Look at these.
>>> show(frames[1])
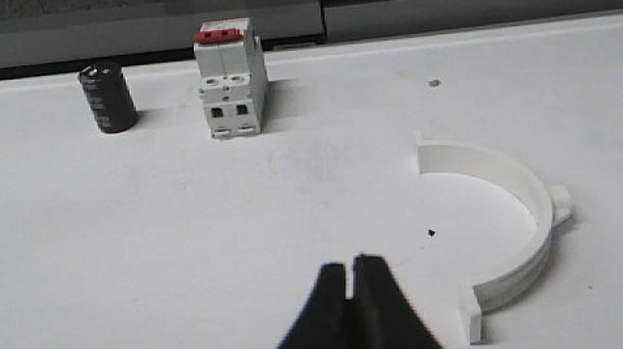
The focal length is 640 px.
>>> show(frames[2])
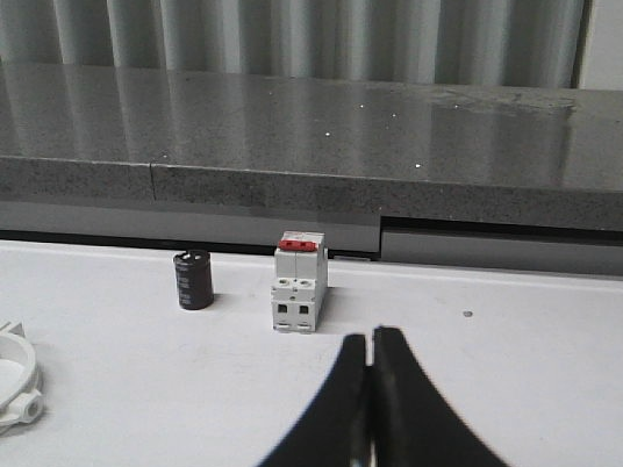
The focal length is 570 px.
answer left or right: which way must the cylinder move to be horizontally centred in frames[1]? Right.
